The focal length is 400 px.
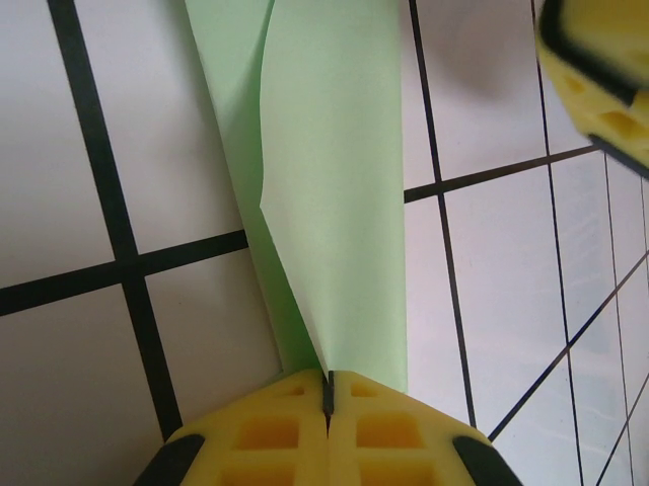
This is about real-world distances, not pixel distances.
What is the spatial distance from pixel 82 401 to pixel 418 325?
0.092m

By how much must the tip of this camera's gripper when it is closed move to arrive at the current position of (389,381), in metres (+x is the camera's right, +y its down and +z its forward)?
(0.017, 0.003, 0.016)

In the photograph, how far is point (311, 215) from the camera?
91 millimetres

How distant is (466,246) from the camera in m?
0.145

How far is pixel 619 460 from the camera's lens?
276 mm

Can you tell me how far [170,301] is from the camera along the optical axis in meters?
0.075

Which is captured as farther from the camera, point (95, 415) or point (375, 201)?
point (375, 201)

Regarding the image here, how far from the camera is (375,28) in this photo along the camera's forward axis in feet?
0.340

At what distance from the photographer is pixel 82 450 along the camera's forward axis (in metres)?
0.065

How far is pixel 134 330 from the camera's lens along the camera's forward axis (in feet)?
0.232

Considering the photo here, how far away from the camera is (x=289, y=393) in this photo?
7.9cm

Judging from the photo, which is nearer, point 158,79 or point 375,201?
point 158,79

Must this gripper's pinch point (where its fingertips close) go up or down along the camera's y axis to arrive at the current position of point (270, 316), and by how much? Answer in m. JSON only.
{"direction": "up", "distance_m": 0.019}

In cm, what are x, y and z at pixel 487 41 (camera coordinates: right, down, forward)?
(6.5, -8.1, 15.7)

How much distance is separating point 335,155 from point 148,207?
0.044 metres

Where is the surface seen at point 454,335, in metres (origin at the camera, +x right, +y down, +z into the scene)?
(0.046, 0.031, 0.139)

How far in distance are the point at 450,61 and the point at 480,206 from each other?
2.10 inches

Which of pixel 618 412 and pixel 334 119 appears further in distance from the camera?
pixel 618 412

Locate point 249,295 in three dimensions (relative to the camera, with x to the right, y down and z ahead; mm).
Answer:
(-16, 11, 86)

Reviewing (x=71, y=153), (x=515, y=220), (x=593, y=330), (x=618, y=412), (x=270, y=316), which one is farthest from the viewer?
(x=618, y=412)

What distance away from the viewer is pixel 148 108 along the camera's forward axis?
7.3 cm

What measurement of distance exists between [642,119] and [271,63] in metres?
0.070

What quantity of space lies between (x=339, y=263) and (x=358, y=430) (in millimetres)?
40

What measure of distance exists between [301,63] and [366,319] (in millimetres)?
63

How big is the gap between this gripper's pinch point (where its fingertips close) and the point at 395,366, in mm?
25

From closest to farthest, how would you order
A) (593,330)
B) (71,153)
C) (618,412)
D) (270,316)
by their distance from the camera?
(71,153)
(270,316)
(593,330)
(618,412)

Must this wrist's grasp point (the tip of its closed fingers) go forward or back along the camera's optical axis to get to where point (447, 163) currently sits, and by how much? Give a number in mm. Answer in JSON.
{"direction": "forward", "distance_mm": 44}
